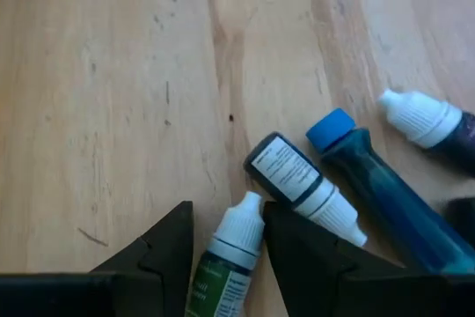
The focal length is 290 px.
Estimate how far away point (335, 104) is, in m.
0.11
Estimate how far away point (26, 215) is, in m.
0.10
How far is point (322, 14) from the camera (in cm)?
12.1
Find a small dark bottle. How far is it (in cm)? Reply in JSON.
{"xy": [442, 128], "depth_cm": 9.5}
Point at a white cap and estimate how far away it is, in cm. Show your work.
Position in the image: (425, 118)
Edges: (405, 133), (427, 96)
Size in pixels = √((427 - 405)² + (133 - 96)²) = 43 px
Real size ≈ 1.4 cm
Distance from the camera = focal length · real size / size in pixels = 290 · 1.4 / 43 = 9.4 cm
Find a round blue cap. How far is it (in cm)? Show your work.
Position in the image: (335, 124)
Edges: (312, 143), (348, 115)
Size in pixels = √((348 - 312)² + (143 - 115)²) = 46 px
Real size ≈ 1.5 cm
Distance from the camera = focal length · real size / size in pixels = 290 · 1.5 / 46 = 9.5 cm
